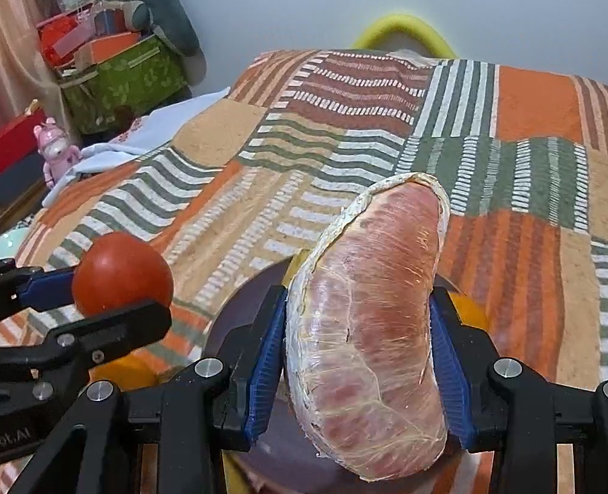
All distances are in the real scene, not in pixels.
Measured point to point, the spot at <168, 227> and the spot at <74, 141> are 60.4 inches apart.
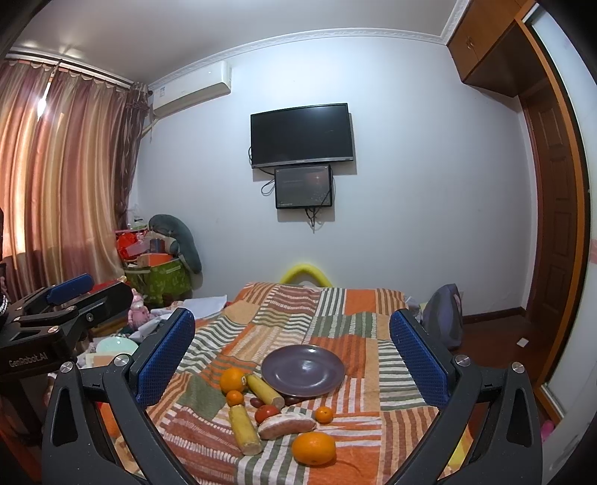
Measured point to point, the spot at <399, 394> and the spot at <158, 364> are 19.2 inches apart.
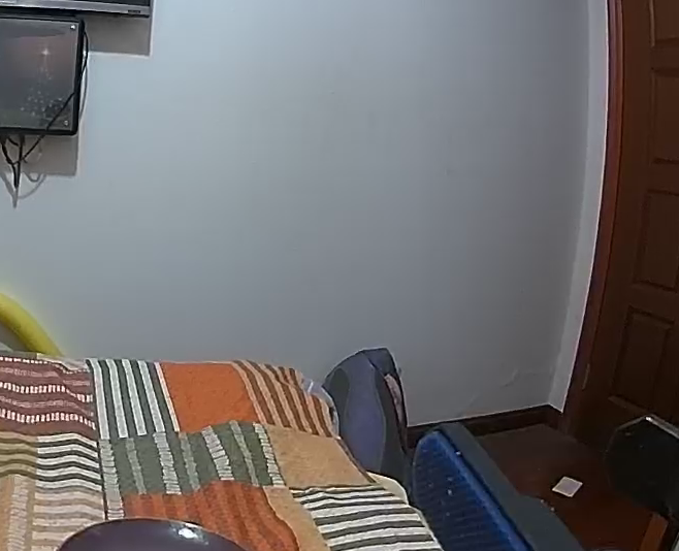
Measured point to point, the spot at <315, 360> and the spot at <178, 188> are 26.7 inches apart.
